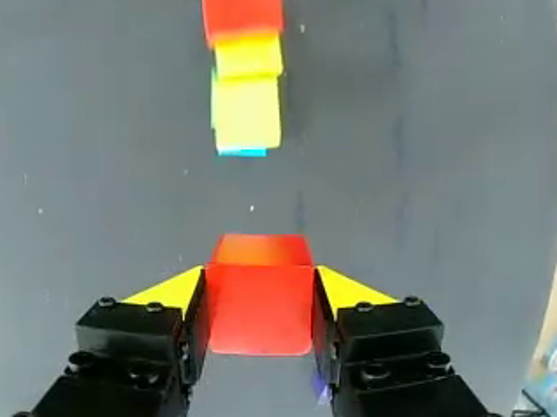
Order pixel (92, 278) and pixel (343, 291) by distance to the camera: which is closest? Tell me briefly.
Pixel (343, 291) is closest.
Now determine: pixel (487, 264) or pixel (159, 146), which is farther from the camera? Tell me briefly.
Probably pixel (487, 264).
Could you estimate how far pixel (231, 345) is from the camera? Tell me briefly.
Somewhere near 10.8 centimetres.
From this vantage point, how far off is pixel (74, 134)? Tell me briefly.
I'd say 23.8 centimetres.
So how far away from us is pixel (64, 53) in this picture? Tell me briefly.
Looks like 22.2 centimetres.
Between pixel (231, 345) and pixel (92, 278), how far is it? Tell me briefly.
That's roughly 20.7 centimetres.
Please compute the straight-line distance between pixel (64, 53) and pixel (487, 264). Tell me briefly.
Around 40.3 centimetres.
